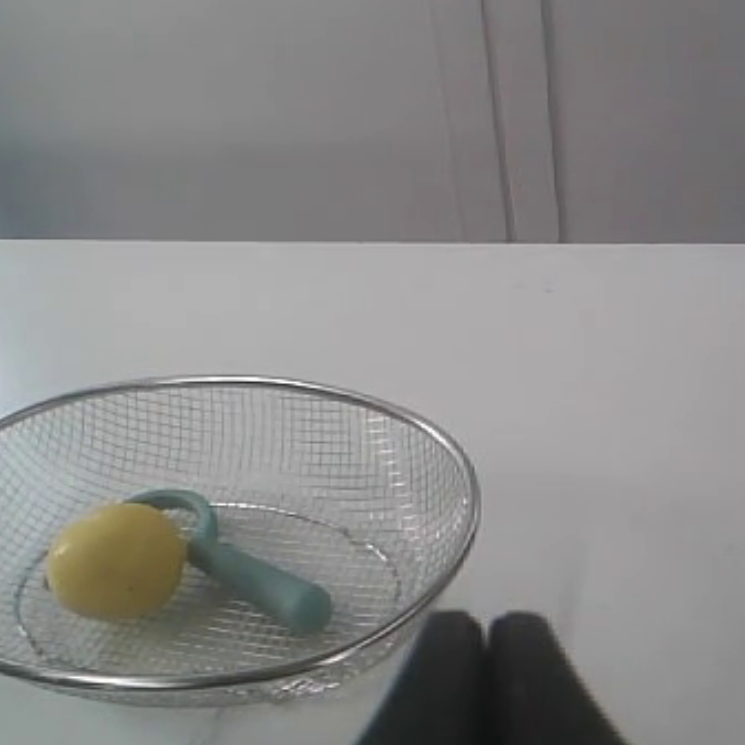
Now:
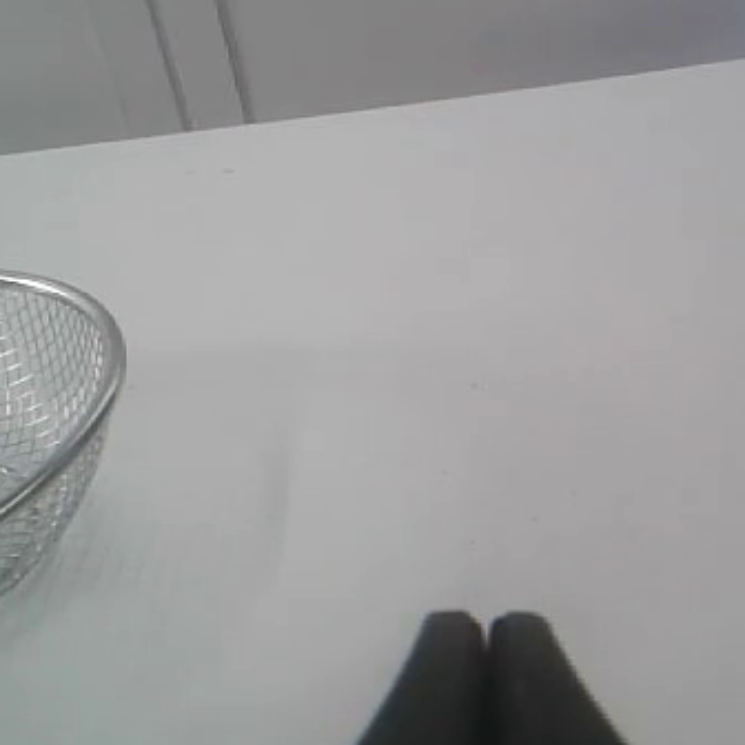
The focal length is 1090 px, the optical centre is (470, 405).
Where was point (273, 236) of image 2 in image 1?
[587, 368]
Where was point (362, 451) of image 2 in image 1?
[638, 592]
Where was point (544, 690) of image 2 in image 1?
on the gripper
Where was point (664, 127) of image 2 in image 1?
out of view
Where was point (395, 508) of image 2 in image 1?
[658, 649]
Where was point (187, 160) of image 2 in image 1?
[524, 276]
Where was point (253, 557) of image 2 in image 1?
hidden
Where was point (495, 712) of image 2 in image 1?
on the gripper
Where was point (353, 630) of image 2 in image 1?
out of view
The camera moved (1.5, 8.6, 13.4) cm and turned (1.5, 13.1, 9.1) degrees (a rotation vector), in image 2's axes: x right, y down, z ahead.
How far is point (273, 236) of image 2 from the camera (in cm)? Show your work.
In image 1: (587, 368)
Lens distortion: small
Corrected for the turn = (587, 368) rotated by (-1.5, -13.1, -9.1) degrees = (333, 398)
Shift in y = 398 - 236 = 162 px
Pixels from centre = 398 - 405 = -7 px
Depth = (focal length * move down - pixels from centre * move ahead) / shift = (1090 * 8.6 - (-7) * 13.4) / 162 = (9374 - (-93.8)) / 162 = 9467.8 / 162 = 58.4 cm
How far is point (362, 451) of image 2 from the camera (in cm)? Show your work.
In image 1: (638, 592)
Lens distortion: small
Corrected for the turn = (638, 592) rotated by (-1.5, -13.1, -9.1) degrees = (418, 610)
Shift in y = 610 - 451 = 159 px
Pixels from centre = 610 - 405 = 205 px
Depth = (focal length * move down - pixels from centre * move ahead) / shift = (1090 * 8.6 - 205 * 13.4) / 159 = (9374 - 2747) / 159 = 6627 / 159 = 41.7 cm
